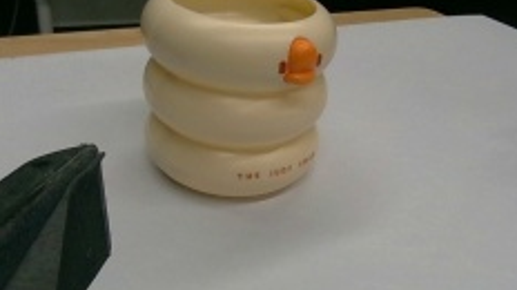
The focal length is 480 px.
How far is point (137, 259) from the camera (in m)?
0.22
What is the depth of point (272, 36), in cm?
22.1
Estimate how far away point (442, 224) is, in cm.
27.2
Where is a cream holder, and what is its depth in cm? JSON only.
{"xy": [241, 34], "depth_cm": 21.9}
